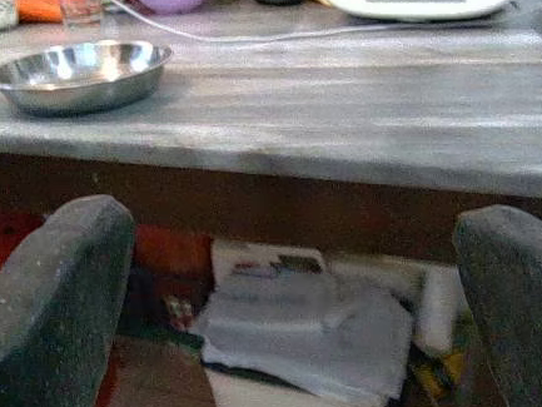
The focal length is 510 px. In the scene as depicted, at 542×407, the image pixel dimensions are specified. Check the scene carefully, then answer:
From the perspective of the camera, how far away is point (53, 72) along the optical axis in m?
0.473

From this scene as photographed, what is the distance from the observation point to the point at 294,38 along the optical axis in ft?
2.006

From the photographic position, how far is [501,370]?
8.7 cm

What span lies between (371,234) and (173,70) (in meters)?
0.276

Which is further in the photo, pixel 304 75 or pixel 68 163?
pixel 304 75

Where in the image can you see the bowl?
[78,75]

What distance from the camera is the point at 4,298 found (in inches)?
2.48

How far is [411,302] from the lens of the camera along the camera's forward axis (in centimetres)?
86.6

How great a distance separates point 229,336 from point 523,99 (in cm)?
58.4

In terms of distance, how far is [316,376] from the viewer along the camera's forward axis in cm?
75.4

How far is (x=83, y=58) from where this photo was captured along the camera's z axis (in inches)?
19.12

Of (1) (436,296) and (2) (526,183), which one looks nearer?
(2) (526,183)

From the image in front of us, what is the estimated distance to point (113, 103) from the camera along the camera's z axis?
0.406 m

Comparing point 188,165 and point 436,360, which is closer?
point 188,165

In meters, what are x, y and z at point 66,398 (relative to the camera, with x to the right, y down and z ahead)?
(-0.028, 0.027, 0.069)

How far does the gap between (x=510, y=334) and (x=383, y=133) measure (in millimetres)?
263

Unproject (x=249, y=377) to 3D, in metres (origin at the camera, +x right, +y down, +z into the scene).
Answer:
(-0.034, 0.275, 0.800)

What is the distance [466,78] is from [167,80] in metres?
0.266
